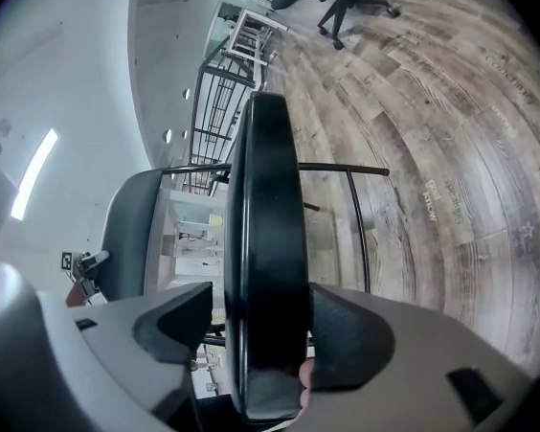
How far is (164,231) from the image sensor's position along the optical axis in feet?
1.890

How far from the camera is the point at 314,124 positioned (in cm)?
77.4

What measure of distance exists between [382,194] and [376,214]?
0.226 feet

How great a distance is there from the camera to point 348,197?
0.564 metres

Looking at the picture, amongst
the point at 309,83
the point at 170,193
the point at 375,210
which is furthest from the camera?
the point at 309,83

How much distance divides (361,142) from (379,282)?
0.530m

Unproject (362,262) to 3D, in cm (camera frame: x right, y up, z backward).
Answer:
(33.7, -17.0, -47.1)

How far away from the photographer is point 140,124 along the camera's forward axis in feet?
6.856

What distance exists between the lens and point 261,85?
174.2 cm

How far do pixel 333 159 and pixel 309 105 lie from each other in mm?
503

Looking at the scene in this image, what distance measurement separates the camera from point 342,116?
593 mm

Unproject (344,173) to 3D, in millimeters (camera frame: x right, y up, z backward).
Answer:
(327, 182, -588)

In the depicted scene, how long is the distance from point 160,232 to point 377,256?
0.869m

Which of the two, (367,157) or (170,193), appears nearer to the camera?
(367,157)

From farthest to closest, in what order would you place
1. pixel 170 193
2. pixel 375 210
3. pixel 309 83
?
pixel 309 83
pixel 170 193
pixel 375 210

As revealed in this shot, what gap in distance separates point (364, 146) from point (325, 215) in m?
0.346

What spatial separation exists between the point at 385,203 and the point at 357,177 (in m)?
0.157

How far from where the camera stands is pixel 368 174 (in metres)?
0.486

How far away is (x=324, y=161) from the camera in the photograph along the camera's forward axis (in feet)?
2.296

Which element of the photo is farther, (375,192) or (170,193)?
(170,193)

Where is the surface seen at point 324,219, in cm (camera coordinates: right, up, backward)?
(26.0, -1.9, -67.5)

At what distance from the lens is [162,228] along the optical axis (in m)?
0.555

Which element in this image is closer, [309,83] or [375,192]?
[375,192]
